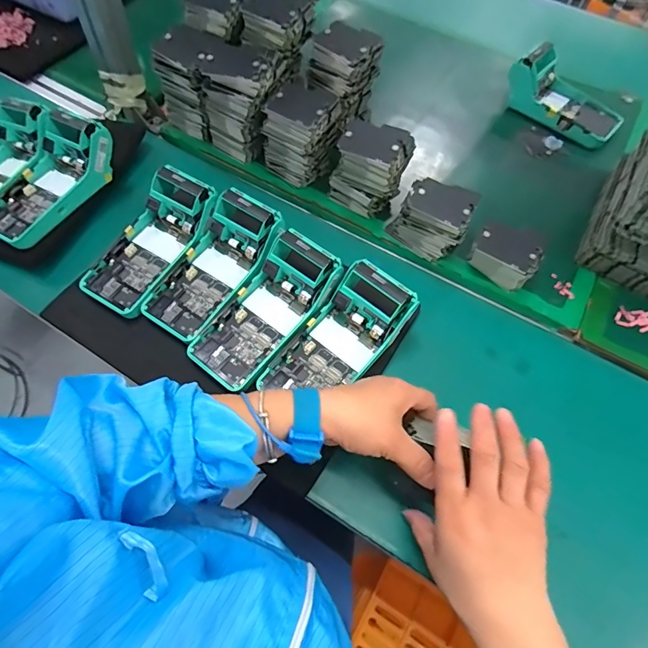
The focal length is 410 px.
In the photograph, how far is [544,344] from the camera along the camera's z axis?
0.474m

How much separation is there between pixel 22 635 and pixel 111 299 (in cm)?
33.3

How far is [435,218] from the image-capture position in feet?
1.475

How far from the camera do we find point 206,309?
441 mm

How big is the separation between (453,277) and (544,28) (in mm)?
1638

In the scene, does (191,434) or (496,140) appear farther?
(496,140)

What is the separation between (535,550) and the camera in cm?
28.5

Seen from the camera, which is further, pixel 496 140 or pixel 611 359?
pixel 496 140

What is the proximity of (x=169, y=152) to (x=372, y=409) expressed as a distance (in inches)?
19.93

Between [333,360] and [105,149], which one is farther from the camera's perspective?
[105,149]

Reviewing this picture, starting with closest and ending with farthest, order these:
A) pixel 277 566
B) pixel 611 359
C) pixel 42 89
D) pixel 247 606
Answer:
pixel 247 606 → pixel 277 566 → pixel 611 359 → pixel 42 89

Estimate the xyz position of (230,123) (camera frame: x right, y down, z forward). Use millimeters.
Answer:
(-117, -248, 510)

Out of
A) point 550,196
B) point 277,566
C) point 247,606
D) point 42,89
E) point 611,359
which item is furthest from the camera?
point 42,89

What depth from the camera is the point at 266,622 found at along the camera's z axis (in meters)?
0.220

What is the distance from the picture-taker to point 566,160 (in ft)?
2.026

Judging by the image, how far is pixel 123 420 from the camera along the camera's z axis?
0.285 meters

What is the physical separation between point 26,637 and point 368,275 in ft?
1.152

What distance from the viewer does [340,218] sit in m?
0.530

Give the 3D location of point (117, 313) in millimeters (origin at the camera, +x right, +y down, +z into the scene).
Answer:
(-223, -12, 430)

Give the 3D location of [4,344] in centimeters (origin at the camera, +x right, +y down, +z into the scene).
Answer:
(-102.5, 6.4, 125.5)

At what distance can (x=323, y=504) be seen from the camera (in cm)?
37.2

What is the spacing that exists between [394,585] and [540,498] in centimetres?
40.0

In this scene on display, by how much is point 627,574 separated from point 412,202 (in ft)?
1.452
